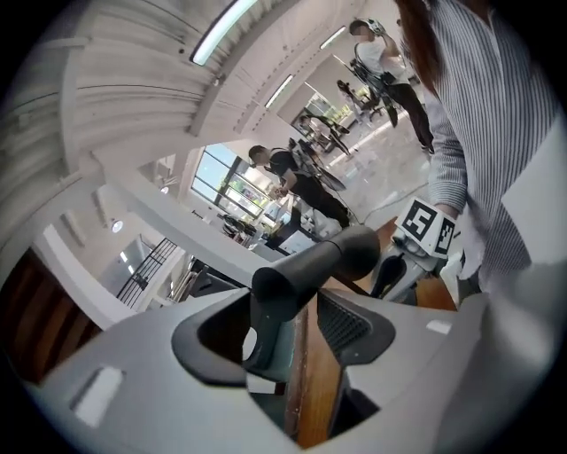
Point 226,136 sits 2.92 metres from the camera.
Point 266,143 lies at roughly 5.42 metres from the camera.
The estimated depth of point 174,259 from the camera is 5.03 metres.
Point 213,121 has a depth from the camera of 2.24 metres.
